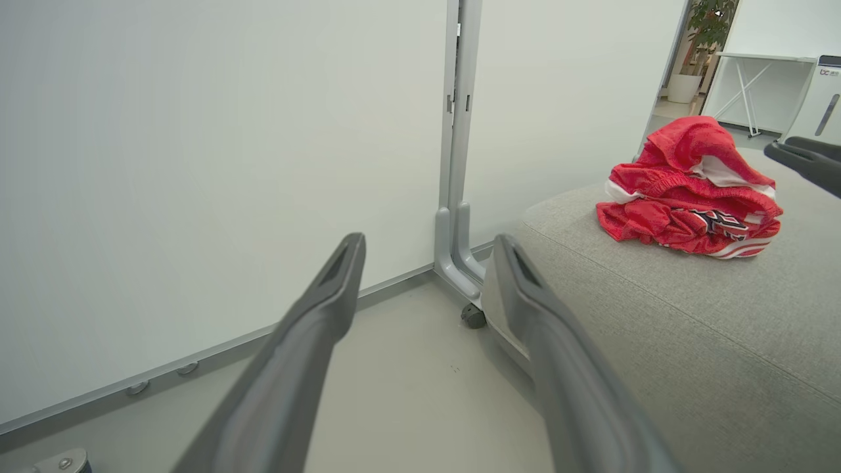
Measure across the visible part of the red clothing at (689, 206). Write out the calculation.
Actual size ≈ 16.9 cm
Edges: (641, 154), (736, 256)
Apparent size = √((736 - 641)² + (256 - 154)²) = 139 px
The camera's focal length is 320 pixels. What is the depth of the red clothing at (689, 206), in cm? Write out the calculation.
Distance = focal length × actual size / apparent size = 320 × 16.9 / 139 = 38.9 cm
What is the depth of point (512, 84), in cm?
73.3
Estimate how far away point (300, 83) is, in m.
0.49
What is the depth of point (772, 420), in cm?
28.1
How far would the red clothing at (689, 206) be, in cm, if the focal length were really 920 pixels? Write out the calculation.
Distance = focal length × actual size / apparent size = 920 × 16.9 / 139 = 111.9 cm
